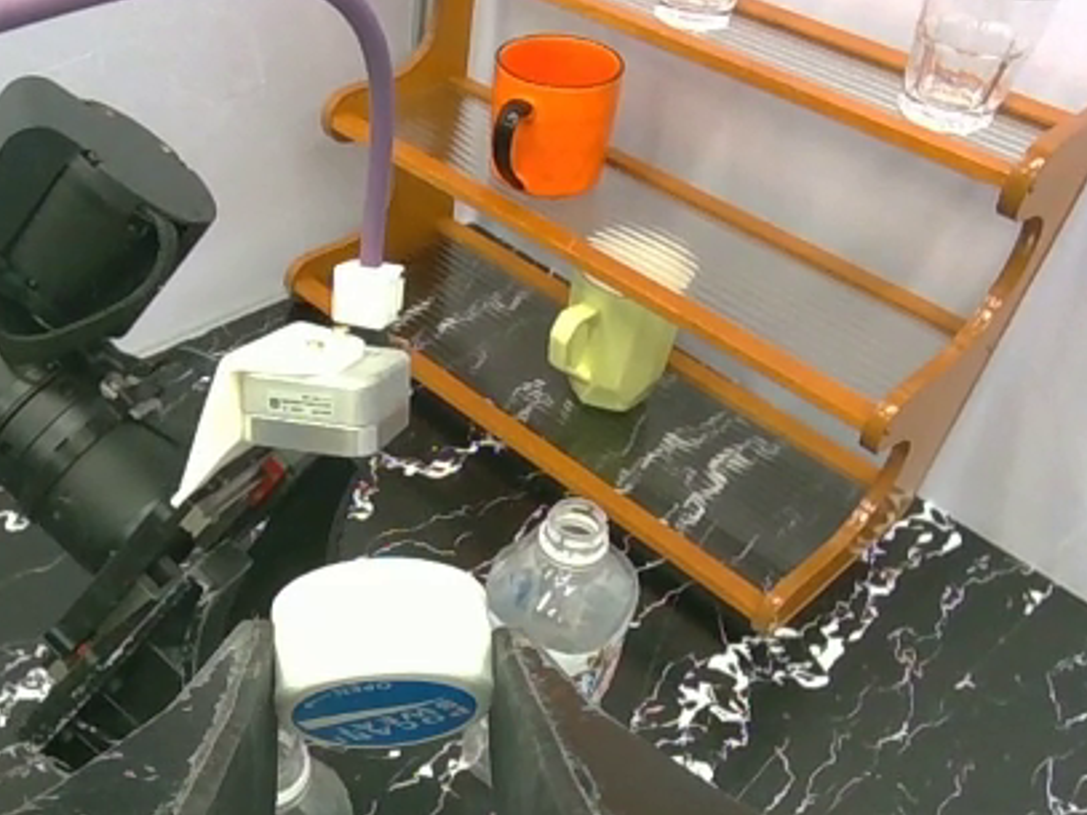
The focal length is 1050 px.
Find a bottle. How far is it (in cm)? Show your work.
Position in the image: (559, 586)
Opposite edges: (516, 542), (625, 628)
Apparent size = √((625 − 516)² + (628 − 542)²) = 139 px
True size ≈ 6.4 cm
Depth = focal length × true size / apparent size = 1050 × 6.4 / 139 = 48.3 cm
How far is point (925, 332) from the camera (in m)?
0.66
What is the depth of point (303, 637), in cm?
13.0
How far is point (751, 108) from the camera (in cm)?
73.3
